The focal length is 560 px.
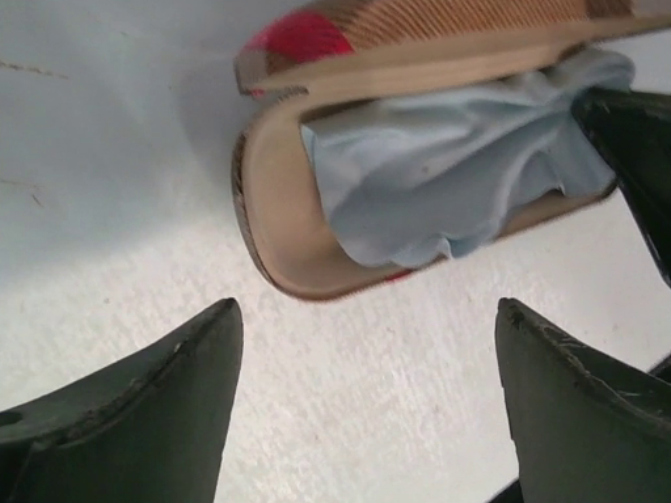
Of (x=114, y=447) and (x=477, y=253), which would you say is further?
(x=477, y=253)

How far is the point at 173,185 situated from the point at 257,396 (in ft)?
0.279

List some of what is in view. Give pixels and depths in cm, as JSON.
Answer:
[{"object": "brown plaid case", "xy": [496, 7], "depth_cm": 10.6}]

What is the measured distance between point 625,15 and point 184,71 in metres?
0.112

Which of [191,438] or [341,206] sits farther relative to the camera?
[341,206]

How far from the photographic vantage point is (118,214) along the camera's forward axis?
0.162 m

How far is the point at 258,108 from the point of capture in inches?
6.63

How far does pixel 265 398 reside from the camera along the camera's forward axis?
0.687ft

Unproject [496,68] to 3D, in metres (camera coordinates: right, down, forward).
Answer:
(0.054, -0.062, 0.185)

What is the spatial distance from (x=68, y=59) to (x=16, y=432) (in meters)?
0.106

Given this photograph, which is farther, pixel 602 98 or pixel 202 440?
pixel 602 98

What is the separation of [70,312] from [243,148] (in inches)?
2.70

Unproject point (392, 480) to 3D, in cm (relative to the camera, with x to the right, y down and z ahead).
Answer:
(2.7, 10.6, 26.0)

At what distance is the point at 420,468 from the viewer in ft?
0.872

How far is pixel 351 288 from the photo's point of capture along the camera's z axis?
17.2 cm

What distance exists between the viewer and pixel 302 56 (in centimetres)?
9.8

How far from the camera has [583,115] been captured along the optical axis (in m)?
0.202

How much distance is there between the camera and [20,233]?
0.153 metres
